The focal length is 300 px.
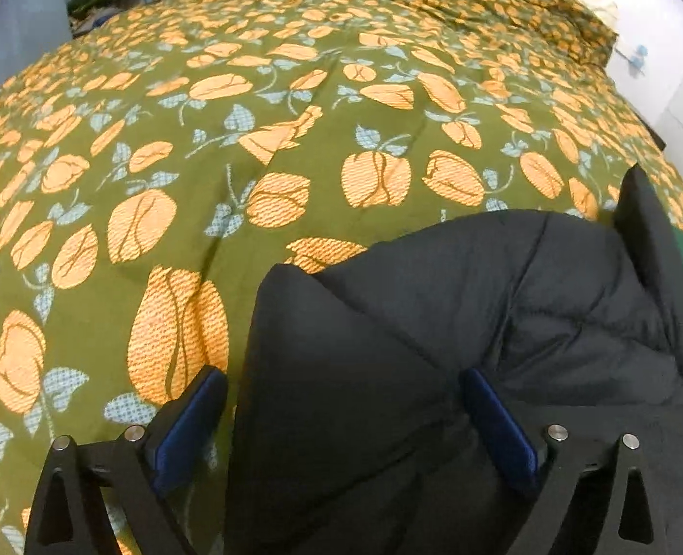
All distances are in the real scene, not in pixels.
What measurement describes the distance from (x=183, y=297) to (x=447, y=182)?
12.9 centimetres

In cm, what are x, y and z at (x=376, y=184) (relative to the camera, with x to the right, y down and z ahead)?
(1.6, -4.2, 13.1)

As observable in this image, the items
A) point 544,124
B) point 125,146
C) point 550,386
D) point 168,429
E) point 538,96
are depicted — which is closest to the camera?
point 168,429

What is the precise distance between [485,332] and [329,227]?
7.3 centimetres

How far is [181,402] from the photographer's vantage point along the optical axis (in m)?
0.08

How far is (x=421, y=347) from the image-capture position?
9.7 centimetres

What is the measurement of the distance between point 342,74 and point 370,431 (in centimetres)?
22.1

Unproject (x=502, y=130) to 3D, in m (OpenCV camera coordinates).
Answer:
(0.115, -0.106, 0.173)

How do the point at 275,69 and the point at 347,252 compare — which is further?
the point at 275,69

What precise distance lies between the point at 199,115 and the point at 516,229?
183 millimetres

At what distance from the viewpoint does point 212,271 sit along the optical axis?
4.16 inches

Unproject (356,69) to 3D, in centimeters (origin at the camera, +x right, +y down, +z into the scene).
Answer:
(1.1, -16.0, 18.9)

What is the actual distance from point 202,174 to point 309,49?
0.19 meters

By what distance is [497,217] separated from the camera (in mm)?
106

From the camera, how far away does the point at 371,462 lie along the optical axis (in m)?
0.08

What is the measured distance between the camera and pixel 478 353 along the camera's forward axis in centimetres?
9.8

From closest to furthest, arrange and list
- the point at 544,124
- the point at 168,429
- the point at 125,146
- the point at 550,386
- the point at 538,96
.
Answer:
1. the point at 168,429
2. the point at 550,386
3. the point at 125,146
4. the point at 544,124
5. the point at 538,96

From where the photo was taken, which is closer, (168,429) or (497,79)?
(168,429)

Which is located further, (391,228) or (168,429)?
(391,228)

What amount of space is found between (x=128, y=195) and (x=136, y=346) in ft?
0.26

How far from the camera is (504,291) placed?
0.325 feet

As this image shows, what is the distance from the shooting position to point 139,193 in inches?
4.62

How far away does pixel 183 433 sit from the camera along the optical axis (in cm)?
6.9
